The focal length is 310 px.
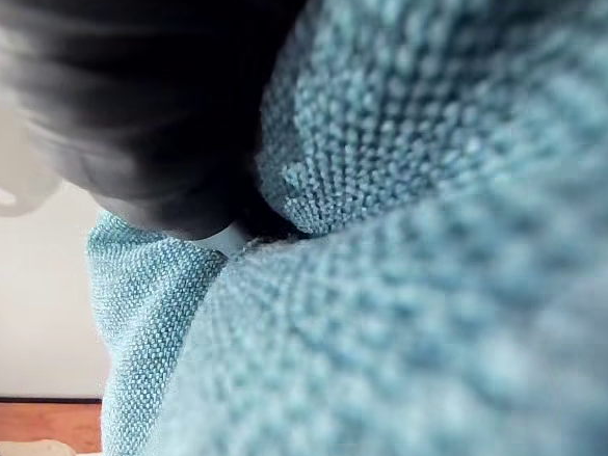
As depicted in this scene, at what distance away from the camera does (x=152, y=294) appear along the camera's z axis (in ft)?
0.307

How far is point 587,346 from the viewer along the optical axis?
0.125 ft

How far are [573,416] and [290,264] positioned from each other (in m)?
0.048

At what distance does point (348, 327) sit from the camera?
0.165 feet

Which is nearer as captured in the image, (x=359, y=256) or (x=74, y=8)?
(x=74, y=8)

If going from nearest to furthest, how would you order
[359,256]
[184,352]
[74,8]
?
[74,8] < [359,256] < [184,352]

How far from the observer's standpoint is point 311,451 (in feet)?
0.148

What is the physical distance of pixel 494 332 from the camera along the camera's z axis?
0.043m

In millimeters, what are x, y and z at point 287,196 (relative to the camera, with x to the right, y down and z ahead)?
(-4, -7, 69)

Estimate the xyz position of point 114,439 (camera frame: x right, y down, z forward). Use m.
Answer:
(-0.056, 0.062, 0.087)

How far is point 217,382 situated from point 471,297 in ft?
0.157

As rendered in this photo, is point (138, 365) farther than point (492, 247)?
Yes

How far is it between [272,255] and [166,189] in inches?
1.09

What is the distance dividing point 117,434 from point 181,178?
0.081 m

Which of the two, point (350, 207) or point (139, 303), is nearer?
point (350, 207)

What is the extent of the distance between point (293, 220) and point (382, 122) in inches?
1.22

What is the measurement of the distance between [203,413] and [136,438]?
47 millimetres

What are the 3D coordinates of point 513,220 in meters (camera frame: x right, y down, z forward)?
(0.029, -0.001, 0.046)

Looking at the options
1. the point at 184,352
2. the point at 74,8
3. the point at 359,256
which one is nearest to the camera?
the point at 74,8

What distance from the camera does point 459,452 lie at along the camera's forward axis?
0.128 ft

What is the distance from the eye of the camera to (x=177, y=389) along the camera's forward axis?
2.87 inches

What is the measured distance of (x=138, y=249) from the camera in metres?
0.100

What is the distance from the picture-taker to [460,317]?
0.045 m
